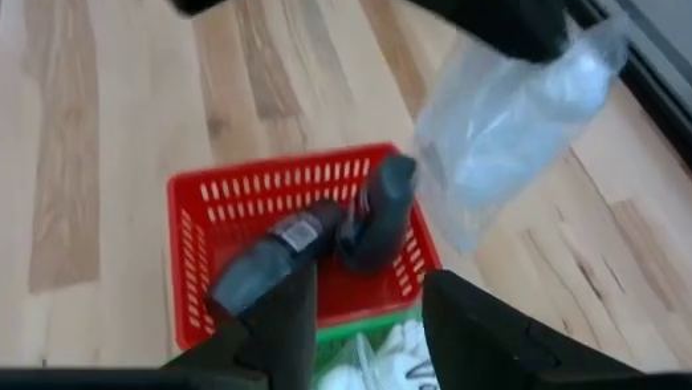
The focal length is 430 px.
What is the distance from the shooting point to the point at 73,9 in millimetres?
420

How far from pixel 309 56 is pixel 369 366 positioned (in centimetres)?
29.9

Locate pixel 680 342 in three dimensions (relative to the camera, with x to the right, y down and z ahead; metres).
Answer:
(0.234, 0.104, 0.306)

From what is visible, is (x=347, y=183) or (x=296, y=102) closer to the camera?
(x=347, y=183)

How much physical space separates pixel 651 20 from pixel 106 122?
2.31 meters

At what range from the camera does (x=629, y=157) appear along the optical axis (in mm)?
389

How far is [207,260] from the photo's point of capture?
0.29 meters

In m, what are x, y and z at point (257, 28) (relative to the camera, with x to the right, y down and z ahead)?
(-0.088, -0.166, 0.430)

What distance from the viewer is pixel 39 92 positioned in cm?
36.3

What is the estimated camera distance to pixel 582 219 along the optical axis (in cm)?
35.1

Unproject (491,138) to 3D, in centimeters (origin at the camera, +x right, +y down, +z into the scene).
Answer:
(5.1, -2.0, 15.4)

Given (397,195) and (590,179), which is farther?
(590,179)

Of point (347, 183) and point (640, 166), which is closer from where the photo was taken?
point (347, 183)

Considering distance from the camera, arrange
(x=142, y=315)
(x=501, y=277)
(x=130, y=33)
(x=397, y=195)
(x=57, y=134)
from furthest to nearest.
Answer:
(x=130, y=33)
(x=57, y=134)
(x=501, y=277)
(x=142, y=315)
(x=397, y=195)

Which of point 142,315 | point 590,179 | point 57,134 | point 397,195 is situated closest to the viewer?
point 397,195

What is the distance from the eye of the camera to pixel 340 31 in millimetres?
439

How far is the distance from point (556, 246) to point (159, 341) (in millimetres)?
295

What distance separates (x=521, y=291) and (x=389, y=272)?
3.88 inches

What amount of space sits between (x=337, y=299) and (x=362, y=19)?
299mm

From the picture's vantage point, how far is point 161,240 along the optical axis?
1.004ft

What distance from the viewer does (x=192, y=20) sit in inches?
16.82

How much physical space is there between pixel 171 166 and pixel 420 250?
8.10 inches

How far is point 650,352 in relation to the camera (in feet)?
0.98
